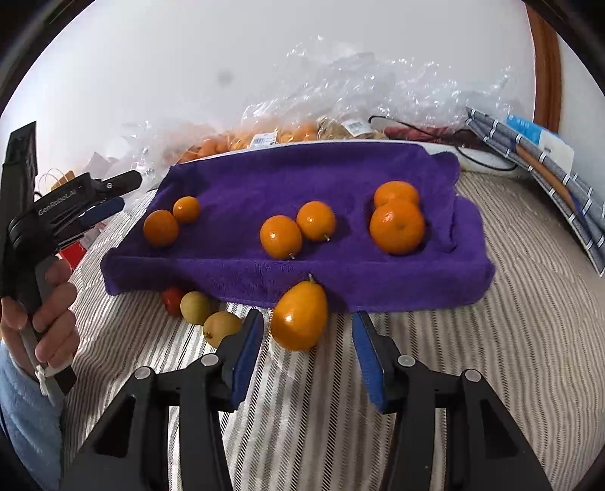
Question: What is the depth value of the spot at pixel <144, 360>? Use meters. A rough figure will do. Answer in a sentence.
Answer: The camera sees the spot at pixel <144, 360> at a depth of 0.14 m.

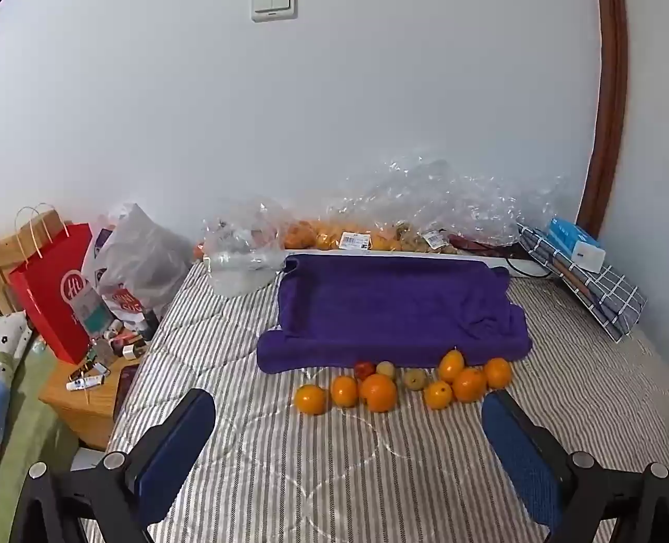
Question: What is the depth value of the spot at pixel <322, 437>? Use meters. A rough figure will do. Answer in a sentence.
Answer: The camera sees the spot at pixel <322, 437> at a depth of 0.30 m.

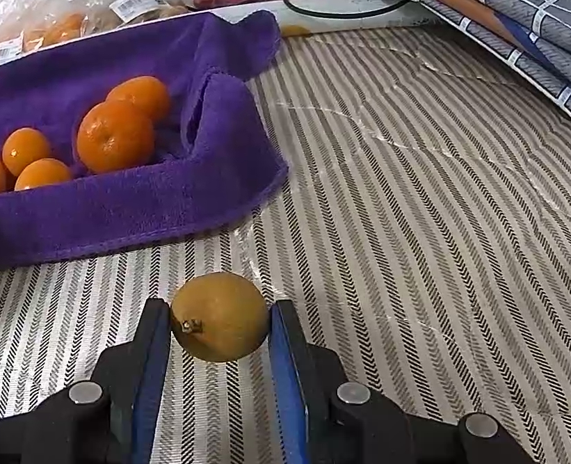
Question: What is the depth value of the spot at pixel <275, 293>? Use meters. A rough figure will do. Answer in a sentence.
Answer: The camera sees the spot at pixel <275, 293> at a depth of 0.17 m.

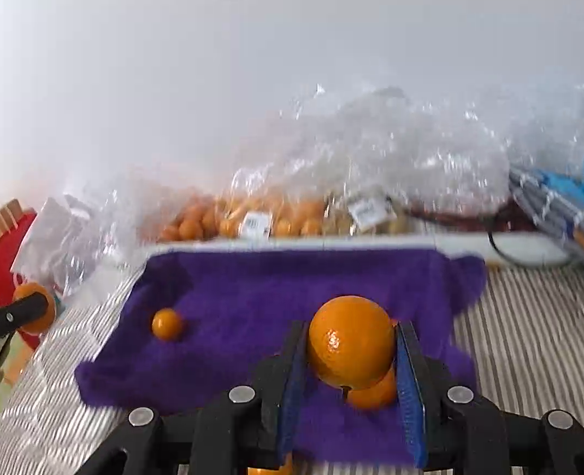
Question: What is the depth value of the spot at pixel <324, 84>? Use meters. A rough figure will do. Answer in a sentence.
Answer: The camera sees the spot at pixel <324, 84> at a depth of 0.45 m.

